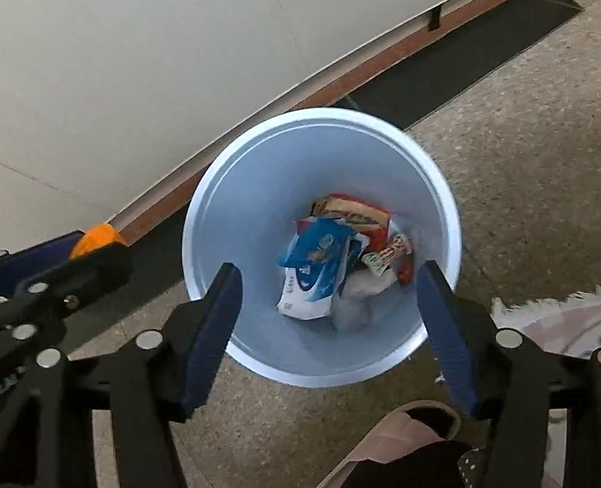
Question: What is the depth separation between the point at column 298, row 317 and the point at column 372, row 106, the farther of the two (inches)? Reply in plain English.
Answer: The point at column 372, row 106 is 4.3 in farther back.

Question: I'd like the distance from the camera to the point at column 120, row 124. Measure in inches. Reply in plain English.
Answer: 16.1 in.

Question: distance from camera to the point at column 244, row 455 (inches)? Reply in plain English.
Answer: Its depth is about 21.6 in.

Question: distance from camera to the point at column 71, row 15 (inches)? Reply in plain English.
Answer: Roughly 9.3 in from the viewpoint.

